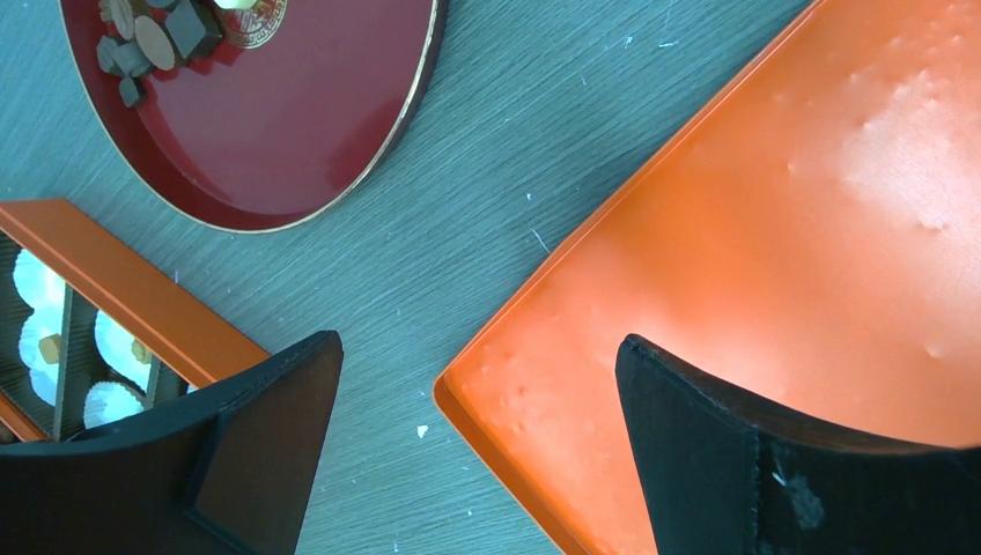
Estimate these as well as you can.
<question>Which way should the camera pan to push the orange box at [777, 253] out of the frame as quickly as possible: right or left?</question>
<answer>left</answer>
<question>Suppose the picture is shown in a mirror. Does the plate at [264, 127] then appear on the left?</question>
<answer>no</answer>
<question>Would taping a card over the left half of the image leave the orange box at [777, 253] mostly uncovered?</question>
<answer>yes</answer>
